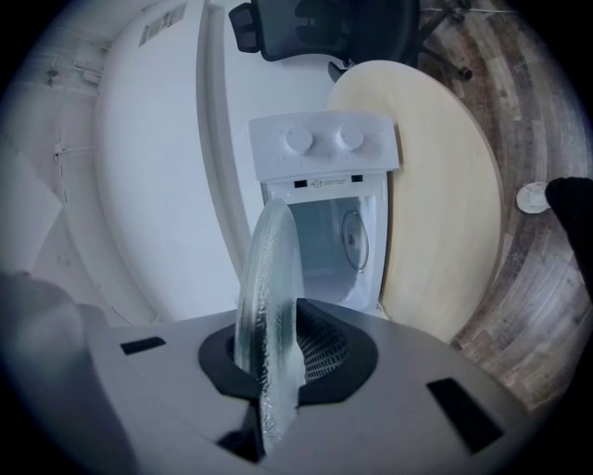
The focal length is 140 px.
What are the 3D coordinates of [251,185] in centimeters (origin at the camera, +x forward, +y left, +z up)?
(94.9, 31.3, 35.4)

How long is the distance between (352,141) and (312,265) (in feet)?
1.54

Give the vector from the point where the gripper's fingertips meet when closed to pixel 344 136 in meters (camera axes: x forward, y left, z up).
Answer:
(0.059, -0.075, 0.189)

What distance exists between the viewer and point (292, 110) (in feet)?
2.45

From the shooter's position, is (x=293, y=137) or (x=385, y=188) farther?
(x=385, y=188)

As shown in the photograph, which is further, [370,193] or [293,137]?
[370,193]

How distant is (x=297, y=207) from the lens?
1.605 feet

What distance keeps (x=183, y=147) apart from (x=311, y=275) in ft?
3.57

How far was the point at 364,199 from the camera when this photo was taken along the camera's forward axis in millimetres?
285

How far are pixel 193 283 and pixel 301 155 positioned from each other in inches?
57.71

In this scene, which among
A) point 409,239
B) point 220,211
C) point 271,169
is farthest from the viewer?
point 220,211

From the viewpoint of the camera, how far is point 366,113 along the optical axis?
16.6 centimetres

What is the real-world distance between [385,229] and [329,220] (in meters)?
0.26

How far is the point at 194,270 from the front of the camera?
1.05m

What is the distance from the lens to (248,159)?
2.868 feet

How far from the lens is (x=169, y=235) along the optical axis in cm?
91.4

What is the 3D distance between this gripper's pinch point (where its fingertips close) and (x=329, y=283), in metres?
0.40

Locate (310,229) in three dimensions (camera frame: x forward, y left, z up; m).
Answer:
(0.522, -0.059, 0.018)

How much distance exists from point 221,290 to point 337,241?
1.16 metres

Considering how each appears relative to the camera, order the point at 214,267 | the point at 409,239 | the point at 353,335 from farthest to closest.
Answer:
the point at 214,267, the point at 409,239, the point at 353,335

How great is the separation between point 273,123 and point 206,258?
1141mm

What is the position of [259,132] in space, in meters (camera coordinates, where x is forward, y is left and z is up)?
(0.174, 0.051, 0.148)

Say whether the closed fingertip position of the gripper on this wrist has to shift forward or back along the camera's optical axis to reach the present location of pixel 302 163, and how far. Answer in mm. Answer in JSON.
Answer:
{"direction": "forward", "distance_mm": 84}

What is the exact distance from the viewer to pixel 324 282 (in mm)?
482

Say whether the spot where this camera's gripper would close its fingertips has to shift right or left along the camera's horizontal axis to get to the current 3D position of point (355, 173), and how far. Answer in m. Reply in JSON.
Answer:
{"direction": "right", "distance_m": 0.110}

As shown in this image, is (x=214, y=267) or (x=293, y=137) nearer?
(x=293, y=137)

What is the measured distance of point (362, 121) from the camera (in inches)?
6.68
